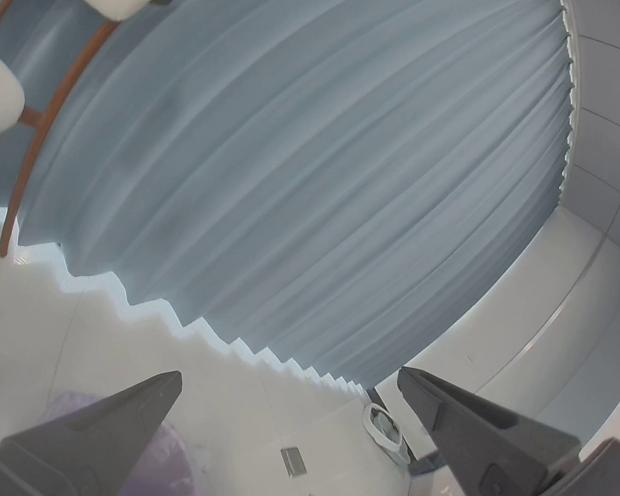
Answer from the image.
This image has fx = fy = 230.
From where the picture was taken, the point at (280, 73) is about 50.4 centimetres away.
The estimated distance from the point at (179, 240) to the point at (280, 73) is 51.6 centimetres.
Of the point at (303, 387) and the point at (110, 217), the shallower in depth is the point at (110, 217).
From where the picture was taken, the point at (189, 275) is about 69.9 centimetres away.
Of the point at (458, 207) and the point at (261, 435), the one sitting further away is the point at (458, 207).
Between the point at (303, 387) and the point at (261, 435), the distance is 52.6 centimetres.
